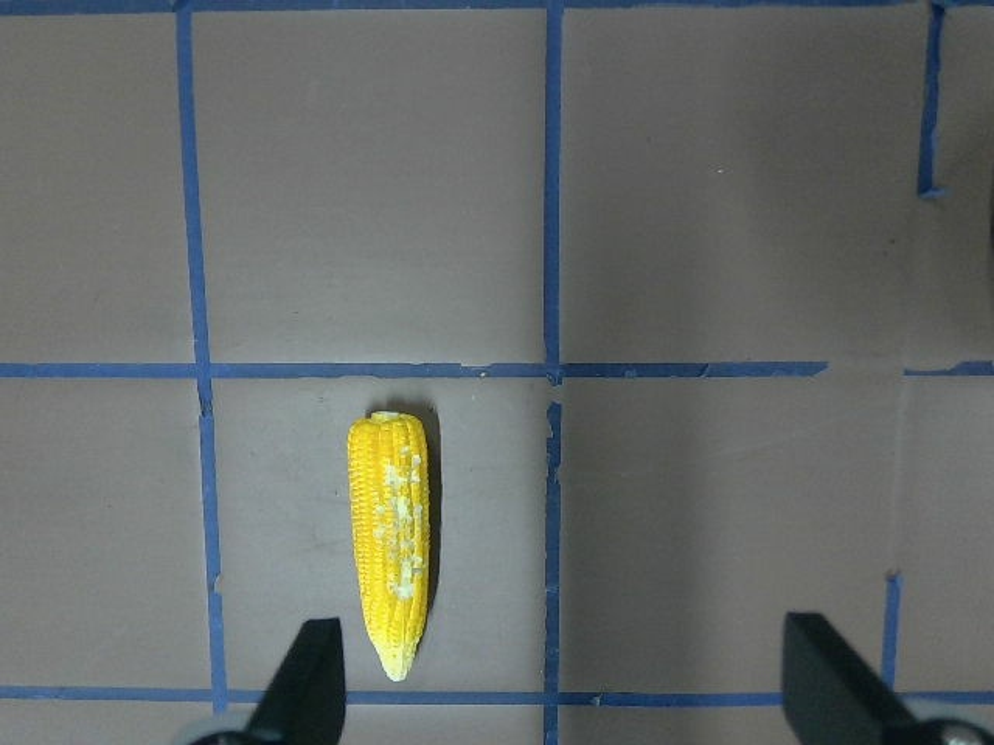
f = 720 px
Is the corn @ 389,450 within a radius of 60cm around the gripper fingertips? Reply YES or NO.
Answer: YES.
